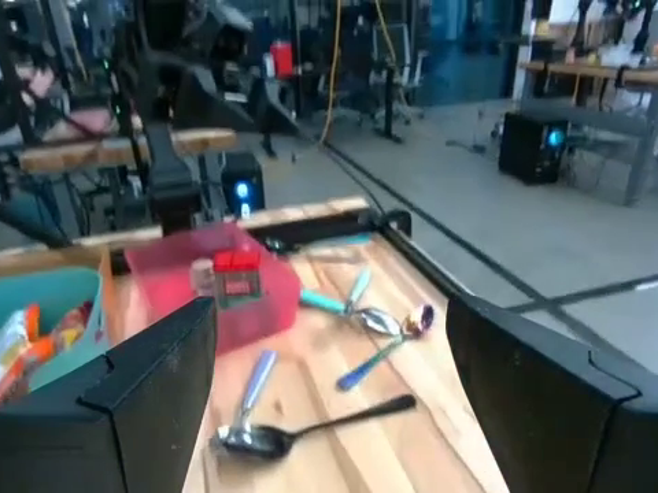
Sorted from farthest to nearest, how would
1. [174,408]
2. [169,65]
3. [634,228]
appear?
[634,228]
[169,65]
[174,408]

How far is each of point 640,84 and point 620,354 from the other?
6.368ft

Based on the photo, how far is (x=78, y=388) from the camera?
61 millimetres

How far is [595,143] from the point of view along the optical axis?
3.376 metres

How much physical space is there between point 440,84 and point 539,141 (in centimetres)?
237.7

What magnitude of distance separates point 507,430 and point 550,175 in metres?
3.832

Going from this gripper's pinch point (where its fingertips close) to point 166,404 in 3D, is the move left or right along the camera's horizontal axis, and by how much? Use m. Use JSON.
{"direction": "left", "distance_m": 0.032}

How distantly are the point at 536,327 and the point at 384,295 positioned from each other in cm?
57.8

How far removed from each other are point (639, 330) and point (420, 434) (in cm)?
193.3

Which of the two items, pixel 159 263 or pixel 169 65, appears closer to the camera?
pixel 169 65

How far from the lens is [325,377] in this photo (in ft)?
1.685

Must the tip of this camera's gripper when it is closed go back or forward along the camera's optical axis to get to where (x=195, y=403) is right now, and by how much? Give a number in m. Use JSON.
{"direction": "back", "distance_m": 0.019}

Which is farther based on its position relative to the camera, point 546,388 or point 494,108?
point 494,108

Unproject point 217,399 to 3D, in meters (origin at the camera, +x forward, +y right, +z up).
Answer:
(0.484, -0.123, -0.168)

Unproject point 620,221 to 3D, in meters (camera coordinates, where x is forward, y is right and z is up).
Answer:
(2.902, 1.824, 0.160)

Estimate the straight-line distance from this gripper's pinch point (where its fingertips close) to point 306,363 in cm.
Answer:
44.4

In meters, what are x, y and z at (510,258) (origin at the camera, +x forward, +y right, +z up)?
(2.505, 0.989, -0.063)

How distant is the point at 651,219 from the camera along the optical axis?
2.907m

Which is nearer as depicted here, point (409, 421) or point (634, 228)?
point (409, 421)

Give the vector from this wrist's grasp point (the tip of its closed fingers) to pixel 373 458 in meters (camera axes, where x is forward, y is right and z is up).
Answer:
(0.309, 0.037, -0.179)

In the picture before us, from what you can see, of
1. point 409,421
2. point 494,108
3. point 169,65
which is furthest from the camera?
point 494,108

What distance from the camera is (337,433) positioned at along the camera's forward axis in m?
0.445

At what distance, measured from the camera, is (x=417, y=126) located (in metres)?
5.262

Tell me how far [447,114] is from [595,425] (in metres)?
5.851

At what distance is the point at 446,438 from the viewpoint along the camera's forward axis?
1.436ft

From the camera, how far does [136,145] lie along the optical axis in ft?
5.108

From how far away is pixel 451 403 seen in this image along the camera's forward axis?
0.478 m
